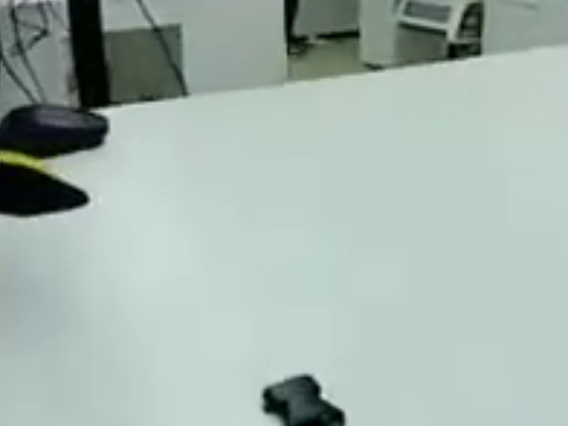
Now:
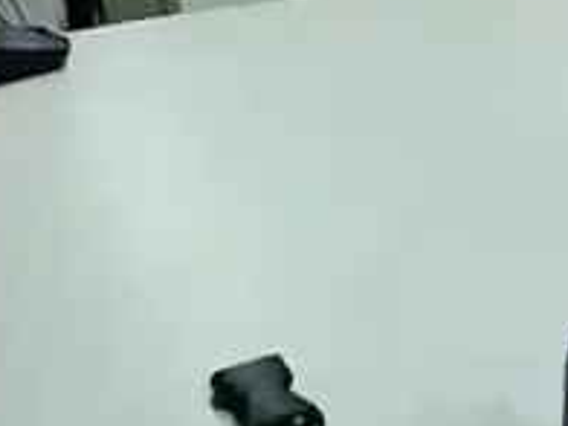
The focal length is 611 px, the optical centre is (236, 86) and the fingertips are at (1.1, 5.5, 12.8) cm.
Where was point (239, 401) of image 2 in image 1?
[283, 406]
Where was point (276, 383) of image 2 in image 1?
[307, 393]
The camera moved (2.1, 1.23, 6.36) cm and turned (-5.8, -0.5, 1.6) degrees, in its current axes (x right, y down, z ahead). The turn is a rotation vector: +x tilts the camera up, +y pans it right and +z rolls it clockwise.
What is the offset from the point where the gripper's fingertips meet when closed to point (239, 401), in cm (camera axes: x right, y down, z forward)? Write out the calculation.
In image 1: (283, 406)
Lens distortion: too large to triangulate
Estimated depth ≈ 13.6 cm
Right of the camera ≈ 0.1 cm
Down from the camera ≈ 7.7 cm
Offset = (right, down, depth) - fingertips = (0.1, 7.7, 13.6) - (1.1, 5.5, 12.8) = (-1.0, 2.2, 0.8) cm
If I closed now, would that point be between the fingertips? no
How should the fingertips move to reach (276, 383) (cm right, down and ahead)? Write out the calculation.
In image 1: (307, 393)
Lens distortion: too large to triangulate
Estimated depth ≈ 14.0 cm
Right of the camera ≈ 1.0 cm
Down from the camera ≈ 7.4 cm
Offset = (right, down, depth) - fingertips = (1.0, 7.4, 14.0) - (1.1, 5.5, 12.8) = (-0.1, 1.9, 1.2) cm
If I closed now, would that point be between the fingertips? no
